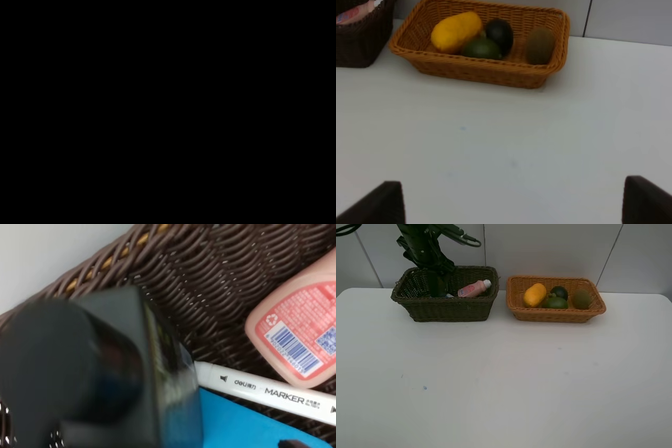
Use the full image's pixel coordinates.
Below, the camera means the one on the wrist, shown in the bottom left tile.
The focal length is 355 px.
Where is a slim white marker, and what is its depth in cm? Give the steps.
Position in the image: (265, 393)
Edge pixels: (262, 404), (269, 379)
Span in pixels = √((269 − 262)² + (404 − 379)²) = 26 px
Real span ≈ 1.5 cm
Depth = focal length × real span / span in pixels = 355 × 1.5 / 26 = 20.5 cm
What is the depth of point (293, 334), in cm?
18.8
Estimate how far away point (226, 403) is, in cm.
21.0
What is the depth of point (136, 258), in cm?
16.4
